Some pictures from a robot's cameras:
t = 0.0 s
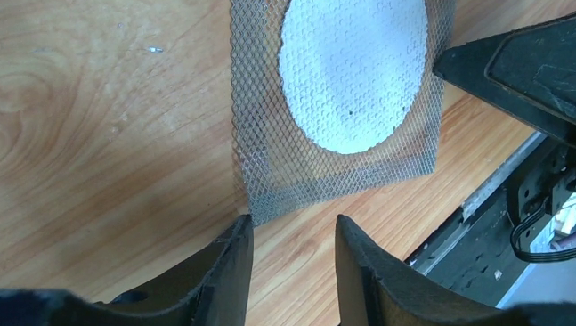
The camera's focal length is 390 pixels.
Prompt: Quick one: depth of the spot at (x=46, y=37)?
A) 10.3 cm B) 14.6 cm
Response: A

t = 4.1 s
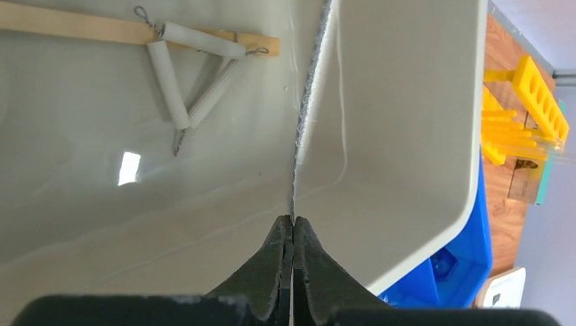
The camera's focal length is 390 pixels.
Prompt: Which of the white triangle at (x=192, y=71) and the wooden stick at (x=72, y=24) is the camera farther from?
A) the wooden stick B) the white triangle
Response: B

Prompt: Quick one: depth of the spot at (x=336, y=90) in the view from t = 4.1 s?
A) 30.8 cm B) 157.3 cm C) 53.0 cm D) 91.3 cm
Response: A

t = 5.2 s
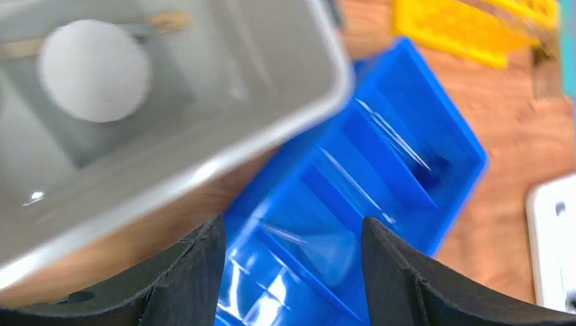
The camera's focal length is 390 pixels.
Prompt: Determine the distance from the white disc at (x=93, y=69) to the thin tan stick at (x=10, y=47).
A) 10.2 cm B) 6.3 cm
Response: B

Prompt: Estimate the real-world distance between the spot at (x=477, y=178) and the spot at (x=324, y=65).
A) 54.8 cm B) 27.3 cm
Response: B

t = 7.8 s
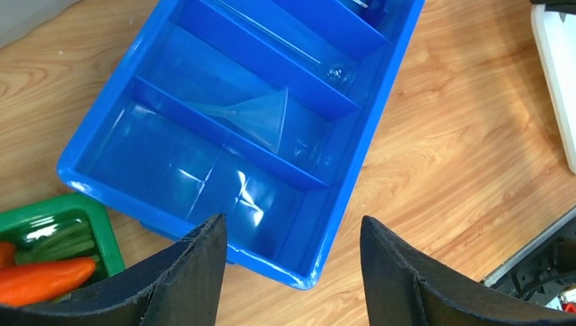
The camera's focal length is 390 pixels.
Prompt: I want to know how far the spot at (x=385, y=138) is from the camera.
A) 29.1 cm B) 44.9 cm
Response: B

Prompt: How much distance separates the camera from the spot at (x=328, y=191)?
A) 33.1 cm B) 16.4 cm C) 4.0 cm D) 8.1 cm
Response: A

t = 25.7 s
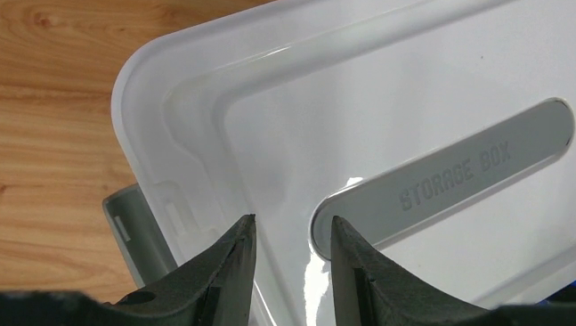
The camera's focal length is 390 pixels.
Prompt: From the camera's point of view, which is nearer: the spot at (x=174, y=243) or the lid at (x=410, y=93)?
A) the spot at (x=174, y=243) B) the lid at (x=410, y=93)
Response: A

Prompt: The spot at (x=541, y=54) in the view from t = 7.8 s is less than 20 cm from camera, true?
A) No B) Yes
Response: A

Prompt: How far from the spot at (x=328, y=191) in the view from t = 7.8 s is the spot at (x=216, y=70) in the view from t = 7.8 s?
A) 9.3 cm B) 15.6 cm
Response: B

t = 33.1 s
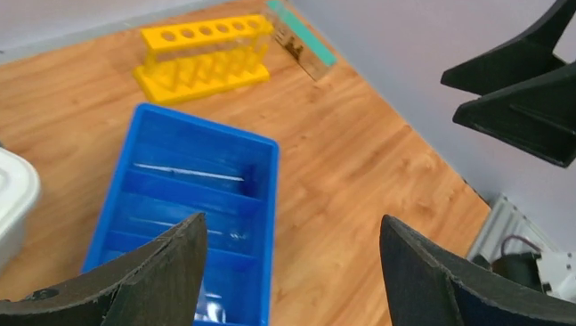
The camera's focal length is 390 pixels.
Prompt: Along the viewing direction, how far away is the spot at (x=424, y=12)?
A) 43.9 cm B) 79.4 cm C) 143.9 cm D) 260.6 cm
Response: B

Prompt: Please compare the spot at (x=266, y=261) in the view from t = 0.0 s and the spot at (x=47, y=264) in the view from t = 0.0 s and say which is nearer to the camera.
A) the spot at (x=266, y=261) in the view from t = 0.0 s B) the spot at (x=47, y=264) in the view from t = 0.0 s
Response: B

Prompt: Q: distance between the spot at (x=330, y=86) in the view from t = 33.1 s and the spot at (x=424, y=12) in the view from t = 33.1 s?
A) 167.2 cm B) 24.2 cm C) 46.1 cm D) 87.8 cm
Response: B

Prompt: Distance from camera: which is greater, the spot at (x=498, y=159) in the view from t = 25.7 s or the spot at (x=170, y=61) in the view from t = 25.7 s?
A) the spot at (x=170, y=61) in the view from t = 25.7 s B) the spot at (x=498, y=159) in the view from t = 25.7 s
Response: B

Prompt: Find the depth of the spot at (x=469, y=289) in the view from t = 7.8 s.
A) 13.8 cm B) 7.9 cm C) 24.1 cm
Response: B

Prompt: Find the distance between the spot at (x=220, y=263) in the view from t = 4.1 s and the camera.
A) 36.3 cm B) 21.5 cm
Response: B

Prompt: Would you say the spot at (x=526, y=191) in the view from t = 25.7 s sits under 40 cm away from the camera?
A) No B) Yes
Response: B

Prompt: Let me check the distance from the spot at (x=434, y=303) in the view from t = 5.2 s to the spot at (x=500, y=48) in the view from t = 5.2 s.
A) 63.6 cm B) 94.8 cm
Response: A

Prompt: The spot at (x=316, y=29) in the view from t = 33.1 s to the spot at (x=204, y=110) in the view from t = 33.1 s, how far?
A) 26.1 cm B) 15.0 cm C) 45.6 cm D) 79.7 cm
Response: C

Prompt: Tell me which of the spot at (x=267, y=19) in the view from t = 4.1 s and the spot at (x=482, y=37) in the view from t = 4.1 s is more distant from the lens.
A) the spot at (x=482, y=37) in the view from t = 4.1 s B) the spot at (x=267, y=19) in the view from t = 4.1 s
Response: B

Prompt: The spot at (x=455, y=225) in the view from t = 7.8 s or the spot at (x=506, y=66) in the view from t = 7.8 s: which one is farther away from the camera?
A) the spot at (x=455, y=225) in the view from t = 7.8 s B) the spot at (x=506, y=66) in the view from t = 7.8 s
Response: B

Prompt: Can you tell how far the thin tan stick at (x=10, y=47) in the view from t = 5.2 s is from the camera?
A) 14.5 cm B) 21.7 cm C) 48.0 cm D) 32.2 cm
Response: D

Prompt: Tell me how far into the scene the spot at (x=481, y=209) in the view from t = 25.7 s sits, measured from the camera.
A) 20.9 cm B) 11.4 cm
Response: A

